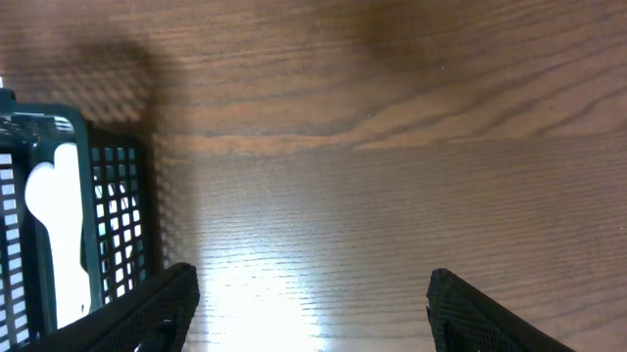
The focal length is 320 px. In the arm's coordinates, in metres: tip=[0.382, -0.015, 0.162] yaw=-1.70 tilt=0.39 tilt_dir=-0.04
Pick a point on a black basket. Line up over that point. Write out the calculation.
Black basket: pixel (29, 309)
Where the gripper would land: (319, 209)
Gap right in the picture ≈ -0.244 m
Gap up in the picture ≈ -0.086 m
Picture right, in the arm's axes = (cos(yaw), sin(yaw)) = (cos(-1.70), sin(-1.70)) = (-0.129, -0.992)
Picture up, in the arm's axes = (-sin(yaw), cos(yaw)) = (0.992, -0.129)
Move = gap right × picture right + gap up × picture up = -0.244 × (-0.129, -0.992) + (-0.086) × (0.992, -0.129) = (-0.054, 0.253) m
New position = tip + move = (0.382, -0.015) + (-0.054, 0.253) = (0.328, 0.238) m
Distance to move = √((-0.054)² + 0.253²) = 0.259 m
Lined up before moving (within 0.02 m)? 0.259 ≥ 0.02, so no
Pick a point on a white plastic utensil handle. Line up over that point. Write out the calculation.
White plastic utensil handle: pixel (53, 182)
Where the gripper would land: (319, 209)
Gap right in the picture ≈ -0.222 m
Gap up in the picture ≈ 0.022 m
Picture right, in the arm's axes = (cos(yaw), sin(yaw)) = (cos(-1.70), sin(-1.70)) = (-0.129, -0.992)
Picture up, in the arm's axes = (-sin(yaw), cos(yaw)) = (0.992, -0.129)
Move = gap right × picture right + gap up × picture up = -0.222 × (-0.129, -0.992) + 0.022 × (0.992, -0.129) = (0.050, 0.217) m
New position = tip + move = (0.382, -0.015) + (0.050, 0.217) = (0.432, 0.202) m
Distance to move = √(0.050² + 0.217²) = 0.223 m
Lined up before moving (within 0.02 m)? 0.223 ≥ 0.02, so no
